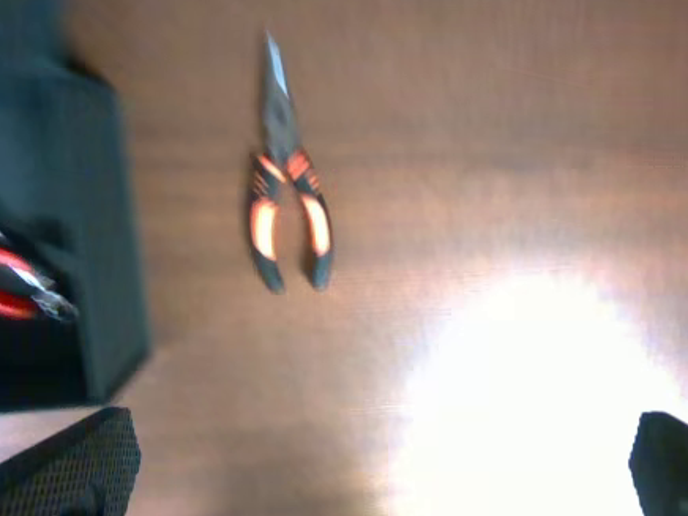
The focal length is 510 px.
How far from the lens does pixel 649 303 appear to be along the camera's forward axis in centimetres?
39.7

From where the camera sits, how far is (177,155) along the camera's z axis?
1.162 ft

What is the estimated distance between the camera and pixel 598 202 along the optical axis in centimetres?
37.7

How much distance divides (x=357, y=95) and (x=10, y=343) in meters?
0.29

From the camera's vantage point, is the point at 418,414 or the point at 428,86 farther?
the point at 418,414

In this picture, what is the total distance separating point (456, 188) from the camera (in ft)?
1.21

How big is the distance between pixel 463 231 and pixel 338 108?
0.13 metres

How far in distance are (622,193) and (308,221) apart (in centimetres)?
24.0

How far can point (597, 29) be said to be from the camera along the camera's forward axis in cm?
35.1

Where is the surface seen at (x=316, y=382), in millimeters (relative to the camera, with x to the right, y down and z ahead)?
(-20, 94, 393)

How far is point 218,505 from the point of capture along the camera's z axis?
0.41m

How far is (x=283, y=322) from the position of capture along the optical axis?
1.254 feet

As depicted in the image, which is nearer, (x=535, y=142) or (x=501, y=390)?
(x=535, y=142)

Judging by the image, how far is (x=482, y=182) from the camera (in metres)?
0.37

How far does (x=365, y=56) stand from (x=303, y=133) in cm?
6.7

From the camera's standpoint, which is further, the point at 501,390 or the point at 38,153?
the point at 501,390

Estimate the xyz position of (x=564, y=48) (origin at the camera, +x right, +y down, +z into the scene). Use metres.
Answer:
(0.158, -0.151, 0.352)

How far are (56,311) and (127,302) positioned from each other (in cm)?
5.7

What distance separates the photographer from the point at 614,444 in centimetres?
42.1

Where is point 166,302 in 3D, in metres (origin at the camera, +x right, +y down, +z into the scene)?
(-0.125, 0.031, 0.375)

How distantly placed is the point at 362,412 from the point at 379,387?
0.080 feet
